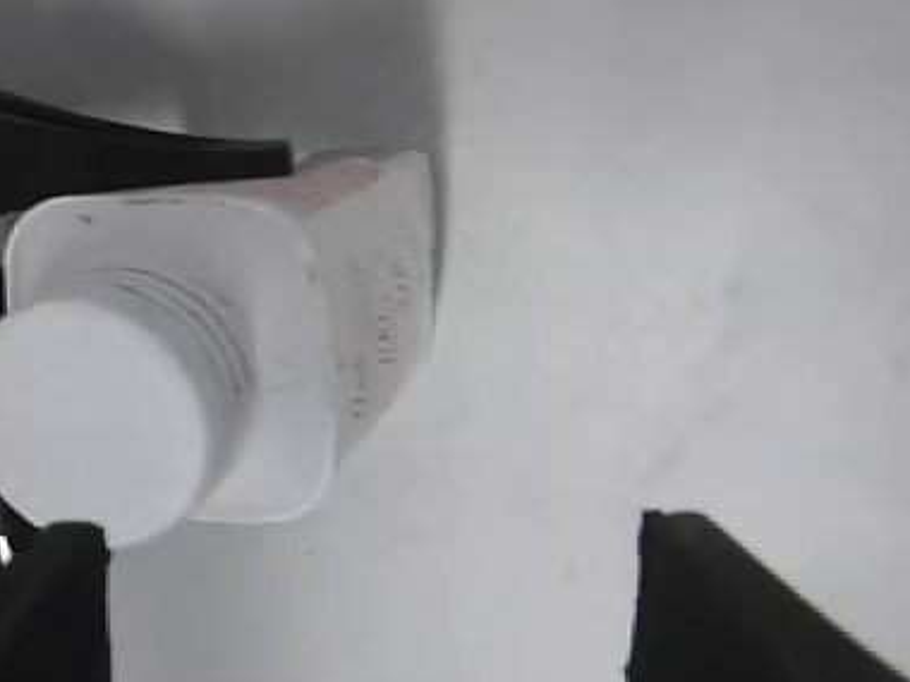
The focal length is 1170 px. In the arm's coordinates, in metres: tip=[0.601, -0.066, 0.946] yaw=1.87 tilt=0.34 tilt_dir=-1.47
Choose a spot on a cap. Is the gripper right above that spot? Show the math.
Cap: pixel (99, 417)
Spot straight below the gripper: (590, 230)
Gap right in the image ≈ -0.053 m
Gap up in the image ≈ -0.002 m
Image right, in the arm's axes = (cos(yaw), sin(yaw)) = (cos(1.87), sin(1.87)) = (-0.295, 0.956)
Image up, in the arm's axes = (-sin(yaw), cos(yaw)) = (-0.956, -0.295)
Move = gap right × image right + gap up × image up = -0.053 × (-0.295, 0.956) + (-0.002) × (-0.956, -0.295) = (0.018, -0.050) m
New position = tip + move = (0.601, -0.066) + (0.018, -0.050) = (0.619, -0.116) m
Length of the move = √(0.018² + (-0.050)²) = 0.053 m
Lined up (within 0.02 m)? 0.053 ≥ 0.02, so no
